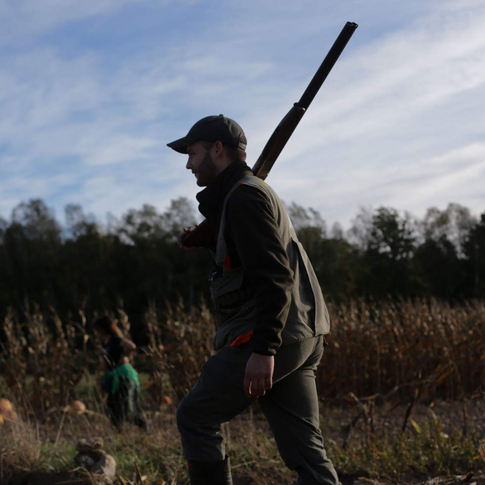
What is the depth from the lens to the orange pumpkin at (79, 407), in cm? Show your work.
Edges: (70, 407), (85, 407)
True size across the view ≈ 21.3 cm
Size in the image = 85 − 70 = 15 px
Focal length ≈ 520 px
Depth = focal length × true size / size in the image = 520 × 21.3 / 15 = 738.4 cm
